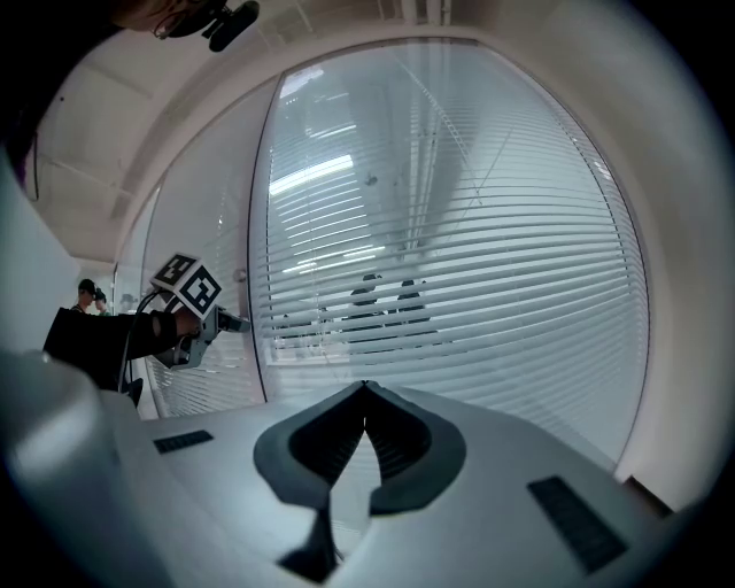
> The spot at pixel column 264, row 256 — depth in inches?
Approx. 13.9 in
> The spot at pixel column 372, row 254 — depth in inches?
Approx. 12.0 in
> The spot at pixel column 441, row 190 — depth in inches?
Approx. 11.4 in
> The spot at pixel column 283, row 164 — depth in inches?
Approx. 14.7 in
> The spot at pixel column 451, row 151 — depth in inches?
Approx. 11.5 in
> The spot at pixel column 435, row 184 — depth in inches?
Approx. 11.5 in
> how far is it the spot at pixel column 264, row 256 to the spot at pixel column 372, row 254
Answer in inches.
Approx. 9.7 in
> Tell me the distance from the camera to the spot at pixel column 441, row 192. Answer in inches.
Approx. 11.4 in
